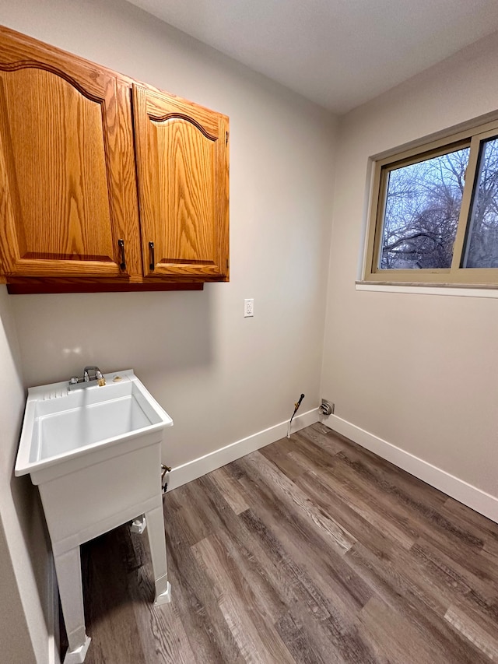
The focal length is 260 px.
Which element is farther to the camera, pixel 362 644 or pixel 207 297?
pixel 207 297

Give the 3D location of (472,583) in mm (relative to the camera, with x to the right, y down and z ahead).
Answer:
(1021, 1148, 1210)

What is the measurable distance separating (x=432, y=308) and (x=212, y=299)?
4.53 feet

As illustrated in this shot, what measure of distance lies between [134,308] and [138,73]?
109 cm

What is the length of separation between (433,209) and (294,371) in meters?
1.47

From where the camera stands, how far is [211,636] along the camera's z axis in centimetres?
101

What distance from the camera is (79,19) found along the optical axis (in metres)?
1.08

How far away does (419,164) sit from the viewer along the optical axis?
1.75 meters

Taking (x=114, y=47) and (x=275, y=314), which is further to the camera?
(x=275, y=314)

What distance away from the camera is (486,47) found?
1312 millimetres

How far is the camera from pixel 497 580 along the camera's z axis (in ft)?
4.02

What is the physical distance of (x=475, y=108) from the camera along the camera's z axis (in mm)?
1385

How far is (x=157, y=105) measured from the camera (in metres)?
1.03

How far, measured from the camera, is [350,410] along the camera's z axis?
2221mm

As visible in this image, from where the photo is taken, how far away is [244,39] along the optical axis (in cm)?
134

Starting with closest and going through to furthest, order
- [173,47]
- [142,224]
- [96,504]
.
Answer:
[96,504]
[142,224]
[173,47]

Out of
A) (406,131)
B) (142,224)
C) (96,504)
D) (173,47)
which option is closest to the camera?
(96,504)

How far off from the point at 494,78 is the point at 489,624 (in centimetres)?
245

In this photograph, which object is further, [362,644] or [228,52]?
[228,52]

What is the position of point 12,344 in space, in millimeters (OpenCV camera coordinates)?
(-898, 47, 1008)

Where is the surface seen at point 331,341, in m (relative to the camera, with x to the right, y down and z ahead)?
(0.73, 0.08, 2.32)

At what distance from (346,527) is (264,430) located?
0.83m

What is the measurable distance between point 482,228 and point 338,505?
1.82 metres
